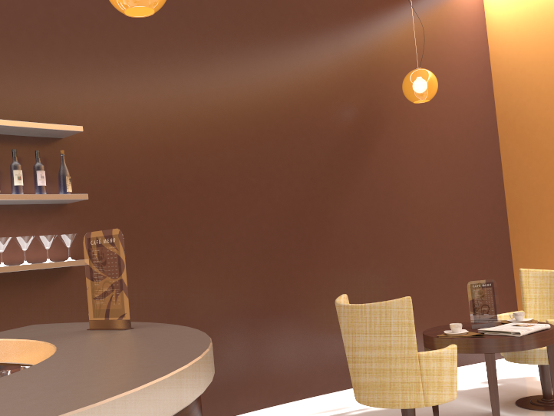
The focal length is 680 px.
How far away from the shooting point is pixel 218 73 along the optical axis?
18.1 feet

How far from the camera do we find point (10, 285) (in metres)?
4.18

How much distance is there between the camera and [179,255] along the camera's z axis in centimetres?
512

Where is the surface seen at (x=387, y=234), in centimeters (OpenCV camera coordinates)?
(101, 24, 624)

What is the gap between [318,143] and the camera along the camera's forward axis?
5.98 m

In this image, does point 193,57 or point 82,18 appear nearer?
point 82,18

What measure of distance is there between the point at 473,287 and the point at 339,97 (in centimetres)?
219

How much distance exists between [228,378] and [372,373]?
151 centimetres

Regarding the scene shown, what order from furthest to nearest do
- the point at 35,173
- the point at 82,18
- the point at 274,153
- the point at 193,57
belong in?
the point at 274,153, the point at 193,57, the point at 82,18, the point at 35,173

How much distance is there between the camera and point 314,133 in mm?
5967

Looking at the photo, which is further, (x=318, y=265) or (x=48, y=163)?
(x=318, y=265)

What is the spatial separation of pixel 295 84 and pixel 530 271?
2515 millimetres

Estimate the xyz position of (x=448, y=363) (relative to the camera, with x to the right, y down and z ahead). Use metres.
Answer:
(1.04, 0.94, 4.14)

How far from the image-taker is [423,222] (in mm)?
6427

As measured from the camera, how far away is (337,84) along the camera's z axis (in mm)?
6139

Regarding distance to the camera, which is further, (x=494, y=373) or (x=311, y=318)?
(x=311, y=318)

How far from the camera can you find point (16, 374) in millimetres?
1821

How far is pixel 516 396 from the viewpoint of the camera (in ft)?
18.2

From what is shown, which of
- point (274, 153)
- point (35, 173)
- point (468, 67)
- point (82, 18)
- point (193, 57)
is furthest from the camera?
point (468, 67)

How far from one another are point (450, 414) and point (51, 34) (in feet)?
13.1

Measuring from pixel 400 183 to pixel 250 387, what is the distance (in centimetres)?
235

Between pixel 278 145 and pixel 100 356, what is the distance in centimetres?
391

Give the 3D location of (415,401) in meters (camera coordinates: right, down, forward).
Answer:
(0.82, 1.15, 4.07)
